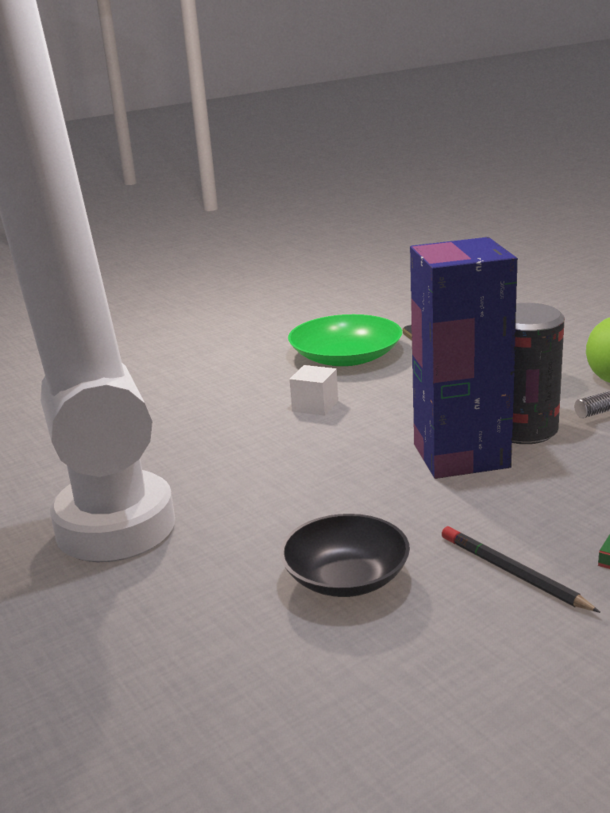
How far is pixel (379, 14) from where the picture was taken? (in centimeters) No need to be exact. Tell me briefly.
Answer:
About 381 centimetres.
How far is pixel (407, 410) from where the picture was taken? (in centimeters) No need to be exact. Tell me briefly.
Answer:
About 97 centimetres.
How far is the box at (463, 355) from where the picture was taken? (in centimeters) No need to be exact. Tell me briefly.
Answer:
About 79 centimetres.
